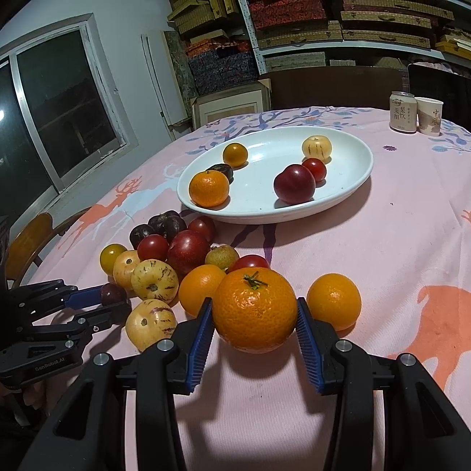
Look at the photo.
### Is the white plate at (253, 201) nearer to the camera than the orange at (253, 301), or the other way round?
It's the orange.

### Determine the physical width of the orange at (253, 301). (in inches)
Just about 1.7in.

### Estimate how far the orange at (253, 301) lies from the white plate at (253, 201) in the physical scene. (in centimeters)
Just about 17.0cm.

